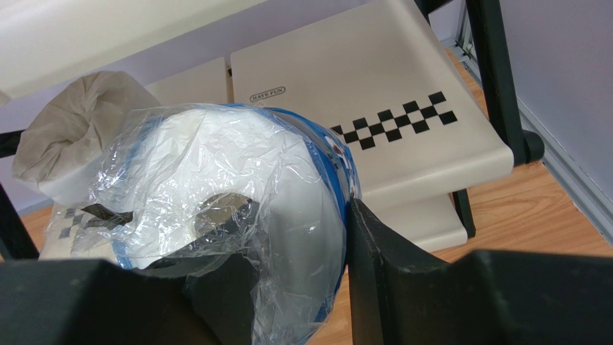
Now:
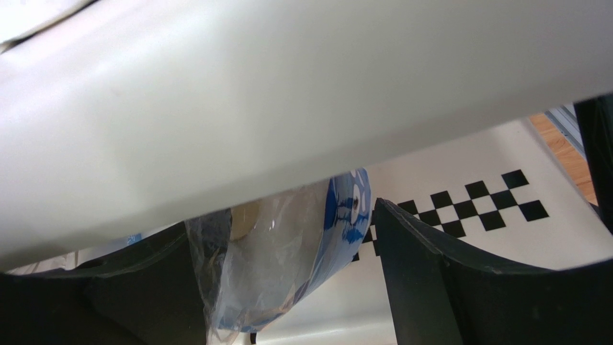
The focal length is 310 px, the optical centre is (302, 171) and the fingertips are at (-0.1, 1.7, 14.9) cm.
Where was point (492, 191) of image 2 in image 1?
[421, 107]
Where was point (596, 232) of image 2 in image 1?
[487, 130]
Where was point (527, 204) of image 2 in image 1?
[444, 114]
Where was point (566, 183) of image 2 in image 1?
[470, 99]
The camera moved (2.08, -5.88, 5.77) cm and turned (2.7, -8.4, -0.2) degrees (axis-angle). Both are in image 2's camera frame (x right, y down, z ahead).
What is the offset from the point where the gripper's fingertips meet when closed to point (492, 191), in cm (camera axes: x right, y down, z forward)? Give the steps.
Same point in image 1: (421, 107)
Lens distortion: small
Without the rotation = (421, 107) rotated by (-2.7, 8.4, 0.2) degrees = (476, 119)
Disparity in y = 119 - 191 = -72 px
Pixels from centre = 119 - 171 = -52 px
Depth = (focal length · move down - pixels from centre · move ahead) / disparity = (310 · (-5.88) - (-52) · 5.77) / (-72) = (-1822.8 - (-300.04)) / (-72) = -1522.76 / (-72) = 21.1 cm
Right of the camera = (x - centre x) · depth / focal length = (492 - 302) · 21.1 / 310 = 12.9 cm
Down from the camera = (y - centre y) · depth / focal length = (191 - 171) · 21.1 / 310 = 1.4 cm
From the fingertips = (right, down, depth) - fingertips = (12.9, 1.4, 21.1) - (-0.1, 1.7, 14.9) = (13.0, -0.3, 6.2) cm
Would closing now pinch that exact spot? no
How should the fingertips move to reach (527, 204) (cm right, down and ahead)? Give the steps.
Same point in image 1: (444, 114)
Lens distortion: small
Without the rotation = (444, 114) rotated by (-2.7, 8.4, 0.2) degrees = (502, 126)
Disparity in y = 126 - 204 = -78 px
Pixels from centre = 126 - 171 = -45 px
Depth = (focal length · move down - pixels from centre · move ahead) / disparity = (310 · (-5.88) - (-45) · 5.77) / (-78) = (-1822.8 - (-259.65)) / (-78) = -1563.15 / (-78) = 20.0 cm
Right of the camera ≈ 14.8 cm
Down from the camera ≈ 2.2 cm
From the fingertips = (right, down, depth) - fingertips = (14.8, 2.2, 20.0) - (-0.1, 1.7, 14.9) = (14.9, 0.5, 5.1) cm
Would closing now pinch that exact spot? no
